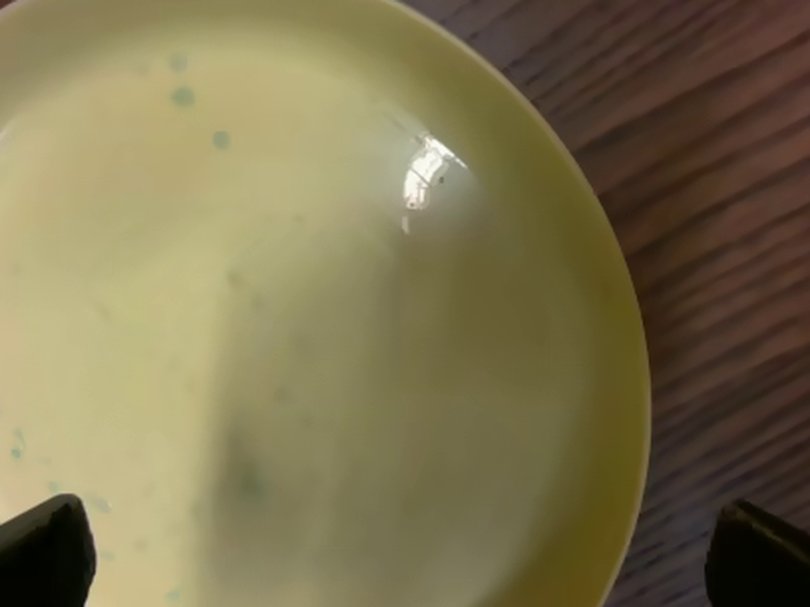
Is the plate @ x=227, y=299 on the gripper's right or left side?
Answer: left
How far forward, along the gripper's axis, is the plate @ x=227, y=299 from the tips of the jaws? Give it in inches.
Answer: 2.9
